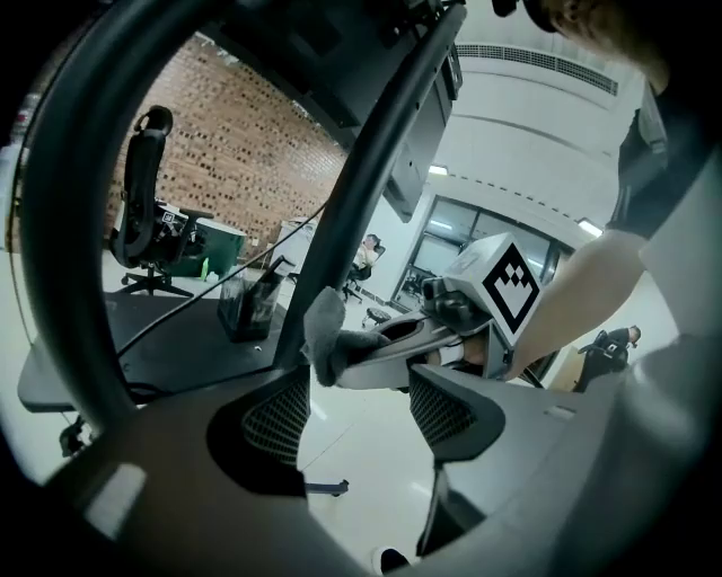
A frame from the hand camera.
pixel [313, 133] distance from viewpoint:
217 centimetres
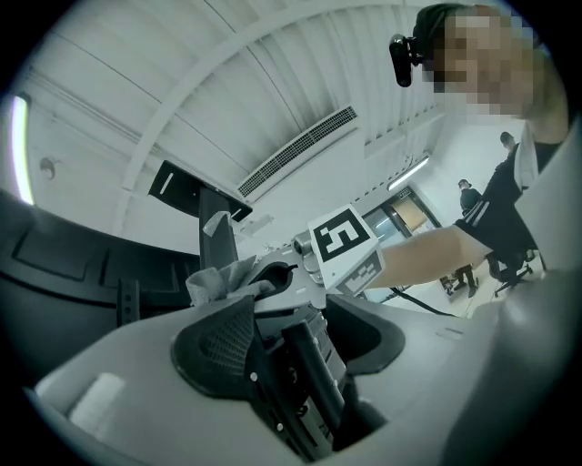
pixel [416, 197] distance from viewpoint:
276 centimetres
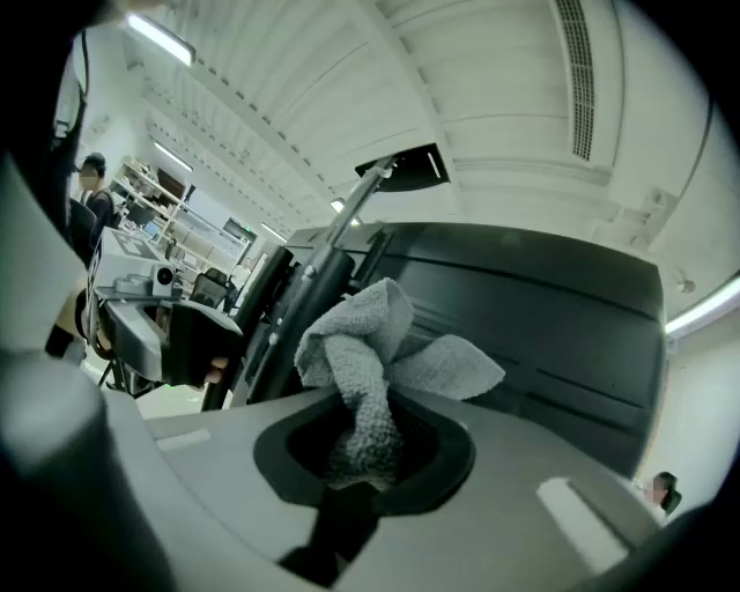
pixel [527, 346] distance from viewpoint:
15 centimetres
